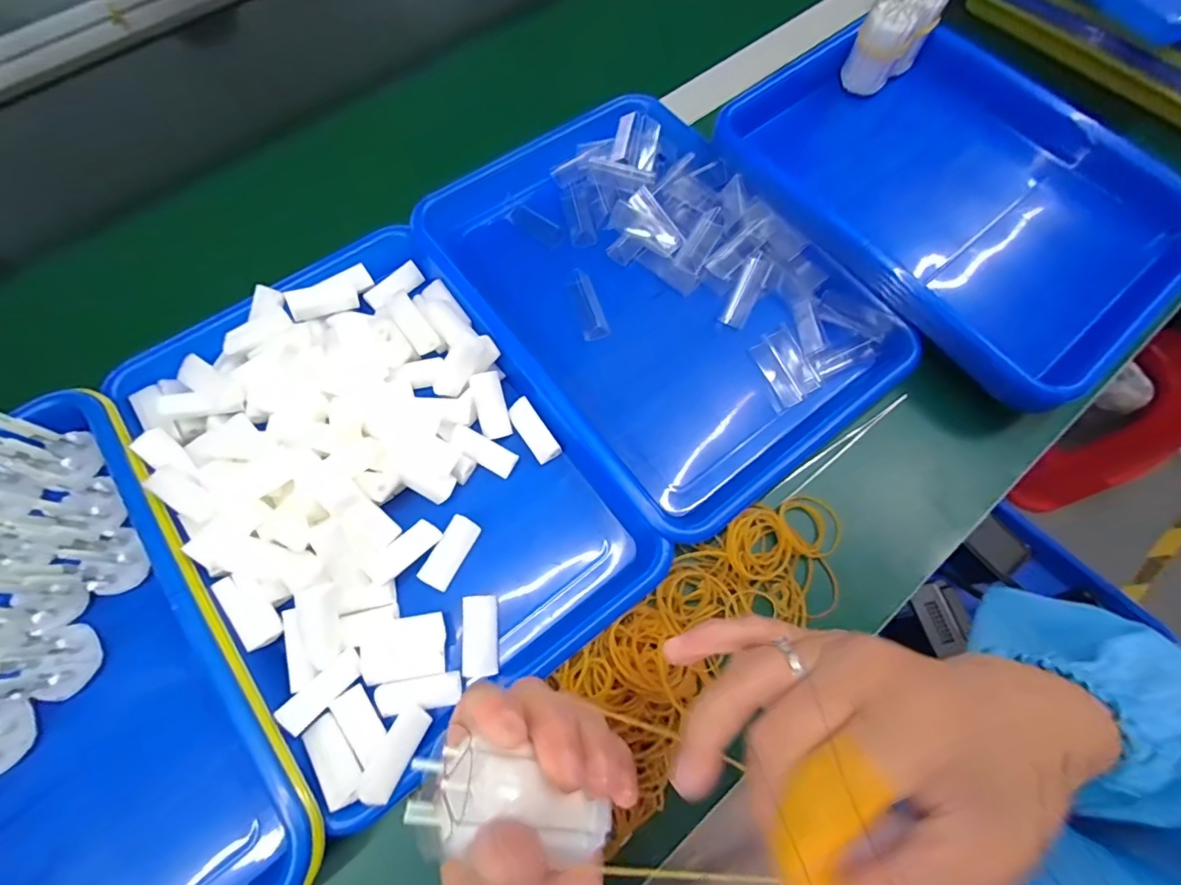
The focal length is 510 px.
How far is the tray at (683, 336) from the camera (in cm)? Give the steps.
Edge pixels: (545, 134), (805, 455)
Physical size: about 31.5 cm
Size in the image = sqrt((805 - 545)^2 + (455 - 134)^2) = 413 px
Depth = focal length * physical size / size in the image = 510 * 31.5 / 413 = 38.9 cm
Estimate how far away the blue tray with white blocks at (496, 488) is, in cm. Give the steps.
Edge pixels: (163, 341), (411, 787)
Physical size: about 32.7 cm
Size in the image = sqrt((411 - 163)^2 + (787 - 341)^2) = 510 px
Depth = focal length * physical size / size in the image = 510 * 32.7 / 510 = 32.7 cm
